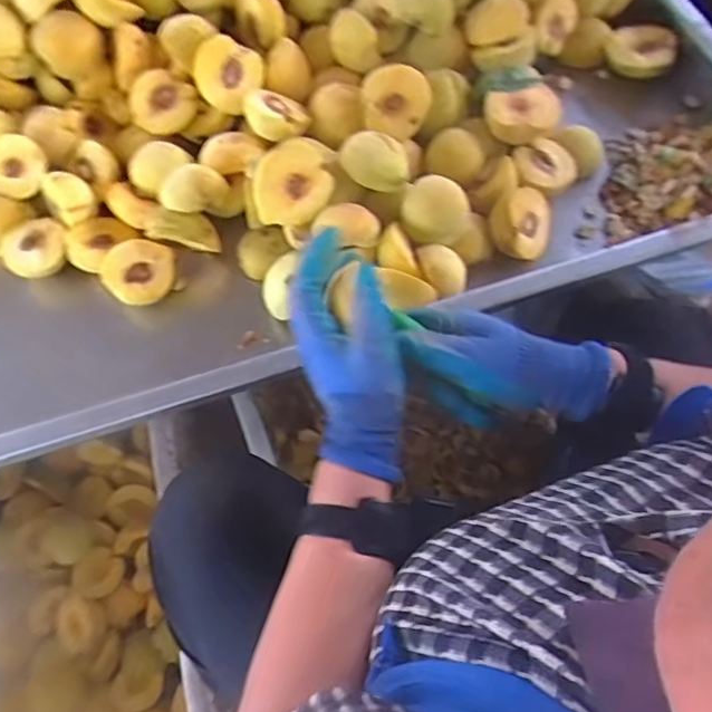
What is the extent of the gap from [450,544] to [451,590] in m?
0.056

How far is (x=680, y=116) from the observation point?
0.696 m

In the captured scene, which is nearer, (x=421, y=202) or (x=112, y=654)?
(x=421, y=202)

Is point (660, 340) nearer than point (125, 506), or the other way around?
point (660, 340)

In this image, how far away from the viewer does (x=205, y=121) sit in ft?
2.398

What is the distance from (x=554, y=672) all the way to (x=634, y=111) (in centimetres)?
66.2

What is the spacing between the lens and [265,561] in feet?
1.754

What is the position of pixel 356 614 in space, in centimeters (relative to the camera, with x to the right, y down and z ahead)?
(0.0, 16.5, 39.7)

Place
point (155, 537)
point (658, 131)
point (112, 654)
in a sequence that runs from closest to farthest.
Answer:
1. point (155, 537)
2. point (658, 131)
3. point (112, 654)

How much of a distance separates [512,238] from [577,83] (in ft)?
0.762

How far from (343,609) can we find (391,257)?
32.1 cm

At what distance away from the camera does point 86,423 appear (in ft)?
1.710

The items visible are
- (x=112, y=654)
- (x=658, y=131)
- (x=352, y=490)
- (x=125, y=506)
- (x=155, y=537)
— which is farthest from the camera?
(x=125, y=506)

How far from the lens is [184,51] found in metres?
0.700

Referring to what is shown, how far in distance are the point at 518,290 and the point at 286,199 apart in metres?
0.232

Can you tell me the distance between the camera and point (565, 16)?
715 mm

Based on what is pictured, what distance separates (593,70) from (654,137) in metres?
0.122

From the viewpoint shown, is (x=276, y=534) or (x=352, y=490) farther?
(x=276, y=534)

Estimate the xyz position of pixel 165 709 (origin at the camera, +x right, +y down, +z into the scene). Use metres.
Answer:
(-0.245, 0.455, 0.793)

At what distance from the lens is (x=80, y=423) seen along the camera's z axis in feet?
1.710

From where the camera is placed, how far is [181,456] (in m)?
0.530

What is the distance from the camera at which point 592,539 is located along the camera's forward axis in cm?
29.9

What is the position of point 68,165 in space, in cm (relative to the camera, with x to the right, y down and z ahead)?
(-31.5, -20.8, 68.3)
